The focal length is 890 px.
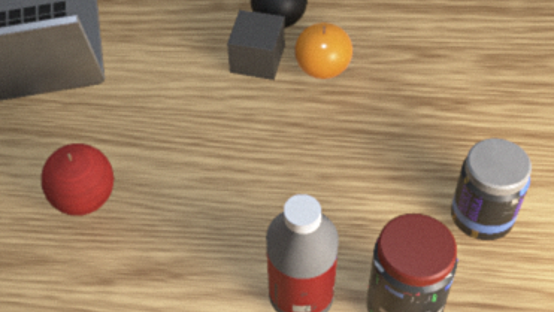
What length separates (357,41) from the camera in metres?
1.056

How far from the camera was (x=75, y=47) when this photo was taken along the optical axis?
34.58 inches

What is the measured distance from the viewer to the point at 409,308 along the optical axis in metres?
0.788

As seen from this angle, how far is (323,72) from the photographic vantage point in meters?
0.991

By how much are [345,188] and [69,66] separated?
32.0 centimetres

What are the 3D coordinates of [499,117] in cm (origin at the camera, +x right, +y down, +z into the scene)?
(23.5, -4.3, 99.0)

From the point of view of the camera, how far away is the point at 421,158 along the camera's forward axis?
3.152ft

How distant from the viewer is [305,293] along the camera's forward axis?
804 mm

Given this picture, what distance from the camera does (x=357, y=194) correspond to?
936mm

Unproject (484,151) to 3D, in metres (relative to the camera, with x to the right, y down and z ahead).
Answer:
(0.187, -0.005, 0.848)

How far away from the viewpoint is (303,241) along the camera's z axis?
0.756m

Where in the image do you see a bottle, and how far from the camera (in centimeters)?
(302, 260), 76.4 centimeters
